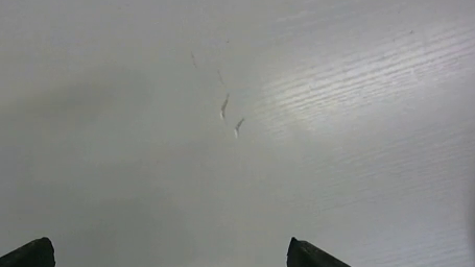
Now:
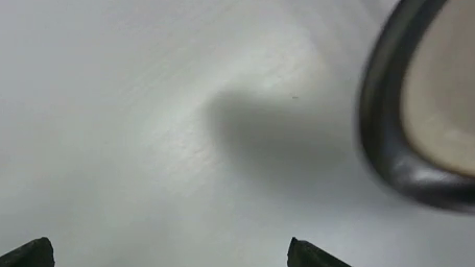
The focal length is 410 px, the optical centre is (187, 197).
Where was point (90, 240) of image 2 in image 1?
[334, 140]
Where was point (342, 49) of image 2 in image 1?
out of view
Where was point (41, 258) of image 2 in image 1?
on the gripper
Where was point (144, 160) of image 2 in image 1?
[440, 71]
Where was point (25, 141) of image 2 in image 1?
out of view
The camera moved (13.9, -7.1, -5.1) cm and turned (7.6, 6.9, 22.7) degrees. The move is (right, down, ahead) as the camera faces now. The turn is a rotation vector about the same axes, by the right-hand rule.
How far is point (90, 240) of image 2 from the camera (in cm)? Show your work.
In image 1: (334, 140)
Lens distortion: small
Without the rotation = (334, 140) rotated by (-7.6, -6.9, -22.7) degrees = (258, 154)
Parallax in x = 258 - 90 = 168 px
Pixels from centre = 258 - 187 = 71 px
Depth = (focal length * move right - pixels from centre * move ahead) / parallax = (410 * 13.9 - 71 * (-5.1)) / 168 = (5699 - (-362.1)) / 168 = 6061.1 / 168 = 36.1 cm
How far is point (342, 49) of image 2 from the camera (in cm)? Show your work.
In image 1: out of view, so can't triangulate
Depth by eye: about 38.0 cm
